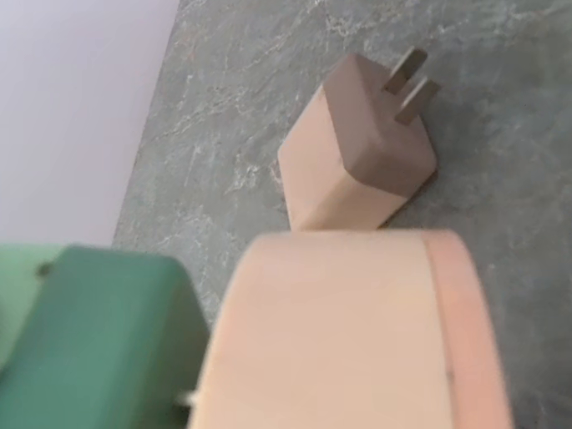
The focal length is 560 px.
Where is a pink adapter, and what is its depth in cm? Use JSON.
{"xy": [359, 143], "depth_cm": 14.0}
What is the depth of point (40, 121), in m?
0.417
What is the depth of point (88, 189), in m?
0.443
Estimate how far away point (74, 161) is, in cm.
43.3
